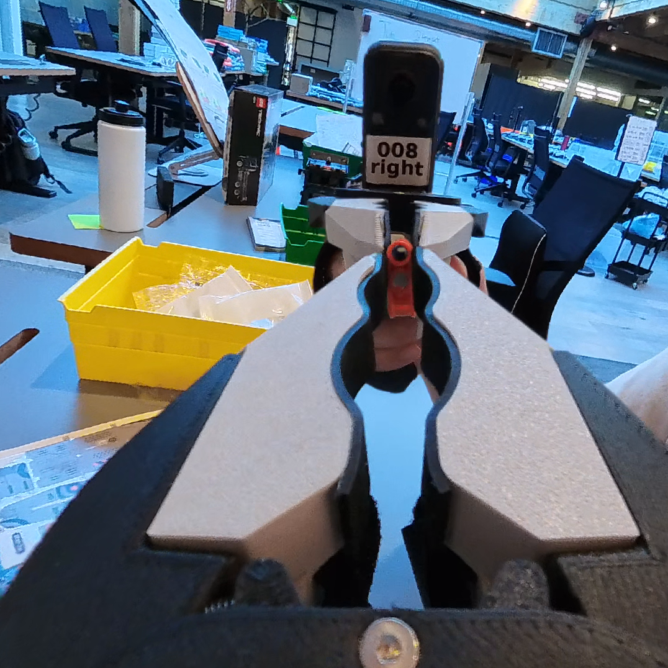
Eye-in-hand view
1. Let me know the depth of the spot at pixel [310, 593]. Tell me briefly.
I'd say 38 cm.
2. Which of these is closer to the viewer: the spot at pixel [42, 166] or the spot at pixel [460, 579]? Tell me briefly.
It looks like the spot at pixel [460, 579] is nearer.
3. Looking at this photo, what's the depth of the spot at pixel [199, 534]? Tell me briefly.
7 cm, roughly.
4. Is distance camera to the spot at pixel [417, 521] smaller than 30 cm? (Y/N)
N
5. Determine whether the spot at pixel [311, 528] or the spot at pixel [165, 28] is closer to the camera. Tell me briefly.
The spot at pixel [311, 528].
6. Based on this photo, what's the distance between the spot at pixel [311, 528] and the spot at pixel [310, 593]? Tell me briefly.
Approximately 35 cm.
